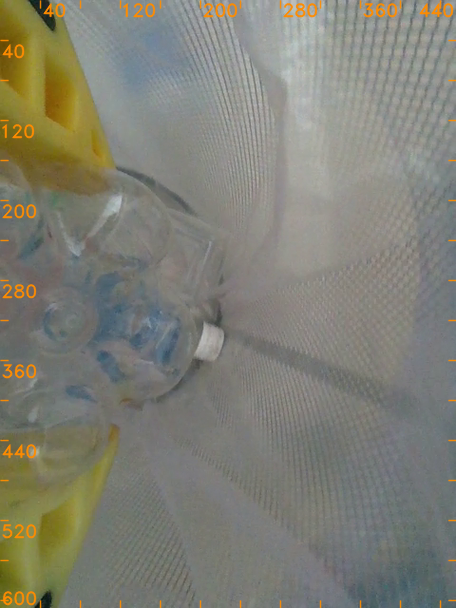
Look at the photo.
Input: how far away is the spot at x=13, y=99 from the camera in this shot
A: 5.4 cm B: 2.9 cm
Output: A: 5.4 cm
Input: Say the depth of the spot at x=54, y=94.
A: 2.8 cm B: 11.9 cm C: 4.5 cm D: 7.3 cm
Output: D: 7.3 cm
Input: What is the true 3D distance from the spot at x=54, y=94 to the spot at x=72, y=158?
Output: 1.4 cm
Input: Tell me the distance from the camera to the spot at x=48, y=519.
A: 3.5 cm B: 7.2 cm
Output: B: 7.2 cm
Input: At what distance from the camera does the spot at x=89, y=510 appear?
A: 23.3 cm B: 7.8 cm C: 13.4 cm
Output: B: 7.8 cm
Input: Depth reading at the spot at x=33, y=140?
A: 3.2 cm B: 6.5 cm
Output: B: 6.5 cm
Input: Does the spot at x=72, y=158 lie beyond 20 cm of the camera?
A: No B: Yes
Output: A: No
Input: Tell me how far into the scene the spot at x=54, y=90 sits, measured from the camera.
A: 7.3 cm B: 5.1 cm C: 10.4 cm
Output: A: 7.3 cm
